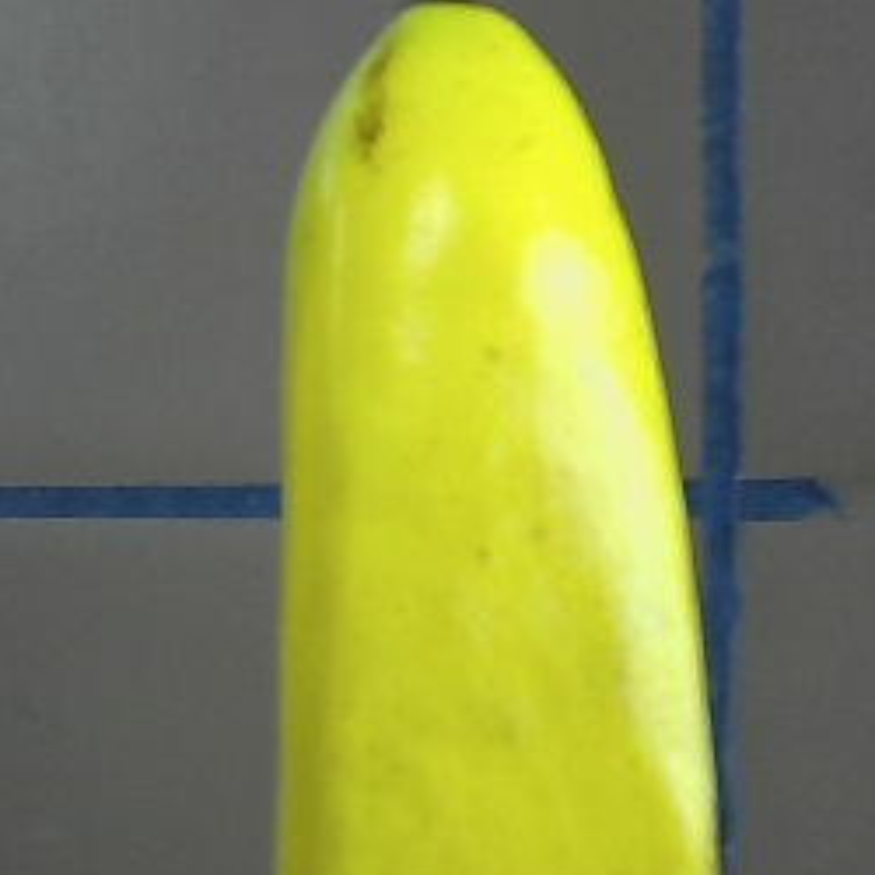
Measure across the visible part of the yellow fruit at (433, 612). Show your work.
Real size ≈ 3.2 cm
Edges: (285, 612), (694, 612)
Apparent size = 694 − 285 = 409 px
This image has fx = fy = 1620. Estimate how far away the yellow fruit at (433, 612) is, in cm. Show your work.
Depth = focal length × real size ÷ apparent size = 1620 × 3.2 ÷ 409 = 12.7 cm
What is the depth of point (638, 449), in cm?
12.7
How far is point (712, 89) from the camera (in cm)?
41.2
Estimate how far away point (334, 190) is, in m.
0.14
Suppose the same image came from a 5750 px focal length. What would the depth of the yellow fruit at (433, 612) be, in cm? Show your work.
Depth = focal length × real size ÷ apparent size = 5750 × 3.2 ÷ 409 = 45.0 cm
